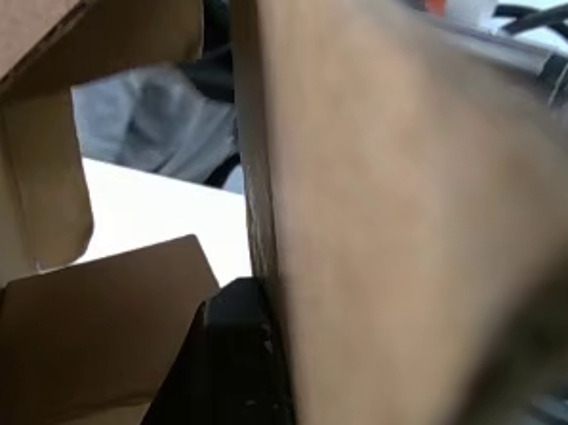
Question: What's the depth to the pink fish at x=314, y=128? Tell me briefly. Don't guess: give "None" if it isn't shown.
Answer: None

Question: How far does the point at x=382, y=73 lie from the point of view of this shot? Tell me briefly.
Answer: The point at x=382, y=73 has a depth from the camera of 57 mm.

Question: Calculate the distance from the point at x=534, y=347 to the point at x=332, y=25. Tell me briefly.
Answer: Going straight from the point at x=534, y=347 to the point at x=332, y=25 covers 30 mm.

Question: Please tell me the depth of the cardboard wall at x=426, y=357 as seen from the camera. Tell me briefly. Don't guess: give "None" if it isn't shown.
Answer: The estimated depth of the cardboard wall at x=426, y=357 from the camera is 51 mm.

